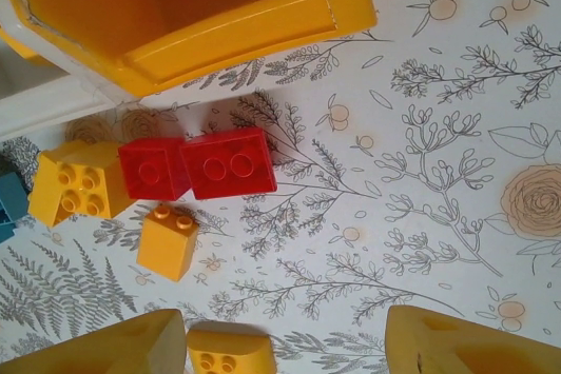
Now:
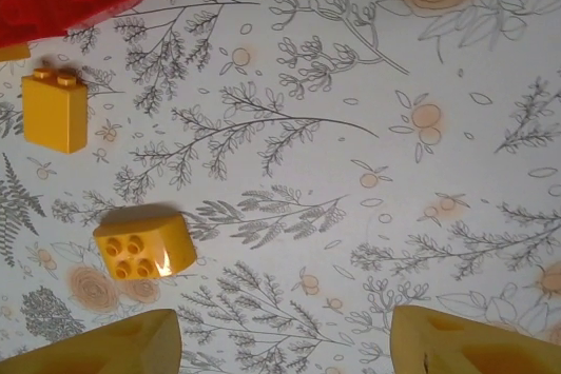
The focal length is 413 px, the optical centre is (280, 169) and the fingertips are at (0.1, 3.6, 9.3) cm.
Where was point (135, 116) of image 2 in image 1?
[241, 256]
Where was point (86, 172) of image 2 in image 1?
[184, 288]
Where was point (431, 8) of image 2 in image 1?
[533, 234]
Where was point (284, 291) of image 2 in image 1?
out of view
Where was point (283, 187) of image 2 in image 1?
[369, 335]
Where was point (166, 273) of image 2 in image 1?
out of view
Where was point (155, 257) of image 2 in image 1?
out of view
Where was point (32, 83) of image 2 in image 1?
[154, 224]
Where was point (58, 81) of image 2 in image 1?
[177, 225]
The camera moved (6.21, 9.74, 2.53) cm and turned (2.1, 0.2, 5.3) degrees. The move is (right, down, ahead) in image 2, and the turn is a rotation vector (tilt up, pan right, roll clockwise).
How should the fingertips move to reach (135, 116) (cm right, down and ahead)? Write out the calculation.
In image 1: (241, 256)
Lens distortion: small
Without the rotation = (241, 256) rotated by (-2.1, -0.2, -5.3) degrees = (248, 275)
Disparity in y = 275 - 116 = 159 px
Pixels from centre = 275 - 169 = 106 px
Depth = (focal length * move down - pixels from centre * move ahead) / disparity = (413 * 9.74 - 106 * 2.53) / 159 = (4022.62 - 268.18) / 159 = 3754.44 / 159 = 23.6 cm
Right of the camera = (x - centre x) * depth / focal length = (135 - 280) * 23.6 / 413 = -8.3 cm
Down from the camera = (y - centre y) * depth / focal length = (116 - 169) * 23.6 / 413 = -3.0 cm
From the fingertips = (right, down, depth) - fingertips = (-8.3, -3.0, 23.6) - (0.1, 3.6, 9.3) = (-8.4, -6.6, 14.3) cm
Is that point where the fingertips would close? no
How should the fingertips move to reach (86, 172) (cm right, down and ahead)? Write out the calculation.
In image 1: (184, 288)
Lens distortion: small
Without the rotation = (184, 288) rotated by (-2.1, -0.2, -5.3) degrees = (194, 313)
Disparity in y = 313 - 172 = 141 px
Pixels from centre = 313 - 169 = 144 px
Depth = (focal length * move down - pixels from centre * move ahead) / disparity = (413 * 9.74 - 144 * 2.53) / 141 = (4022.62 - 364.32) / 141 = 3658.3 / 141 = 25.9 cm
Right of the camera = (x - centre x) * depth / focal length = (86 - 280) * 25.9 / 413 = -12.2 cm
Down from the camera = (y - centre y) * depth / focal length = (172 - 169) * 25.9 / 413 = 0.2 cm
From the fingertips = (right, down, depth) - fingertips = (-12.2, 0.2, 25.9) - (0.1, 3.6, 9.3) = (-12.3, -3.4, 16.6) cm
Is that point where the fingertips would close? no
